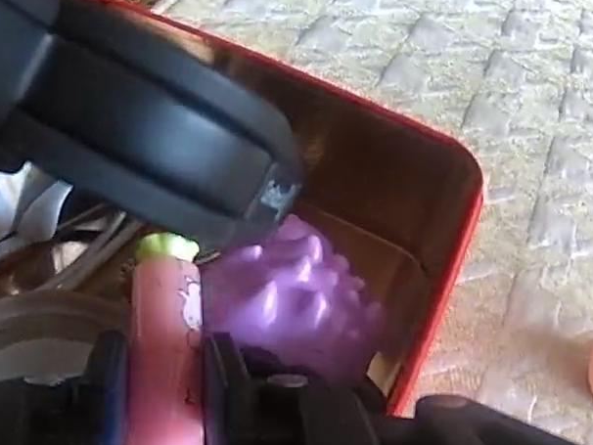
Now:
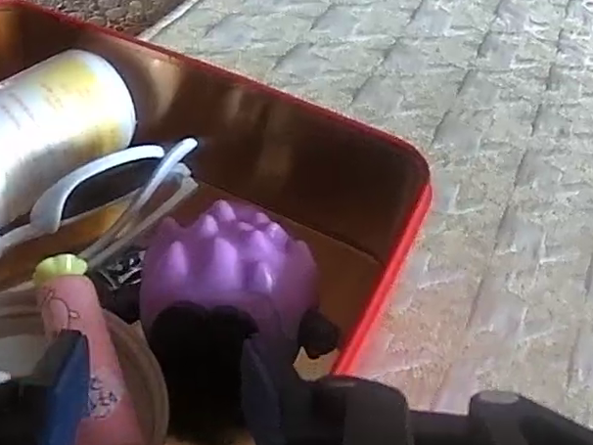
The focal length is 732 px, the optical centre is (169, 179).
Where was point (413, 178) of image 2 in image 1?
[463, 178]
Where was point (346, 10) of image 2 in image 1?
out of view
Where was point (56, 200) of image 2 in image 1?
moved
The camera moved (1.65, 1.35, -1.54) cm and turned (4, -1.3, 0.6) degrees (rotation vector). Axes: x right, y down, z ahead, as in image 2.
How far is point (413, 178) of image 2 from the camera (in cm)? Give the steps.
Match in image 1: (463, 178)
Lens distortion: too large to triangulate
Depth ≈ 21.5 cm
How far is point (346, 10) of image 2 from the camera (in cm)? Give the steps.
Match in image 1: out of view, so can't triangulate
Depth ≈ 40.0 cm
